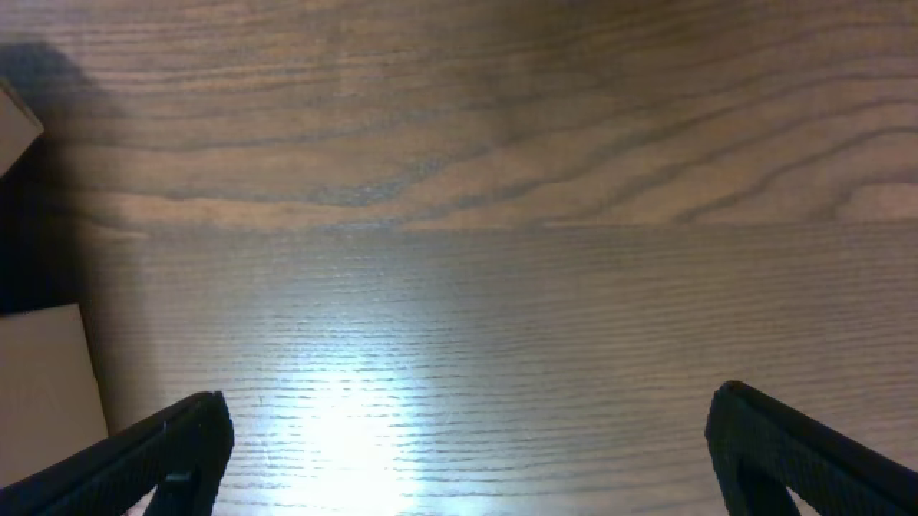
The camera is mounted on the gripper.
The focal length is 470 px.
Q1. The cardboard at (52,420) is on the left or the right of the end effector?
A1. Left.

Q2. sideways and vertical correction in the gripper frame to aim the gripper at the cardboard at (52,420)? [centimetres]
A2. 20.2 centimetres left; 10.0 centimetres down.

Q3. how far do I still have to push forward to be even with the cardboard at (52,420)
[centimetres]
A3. 10.3 centimetres.

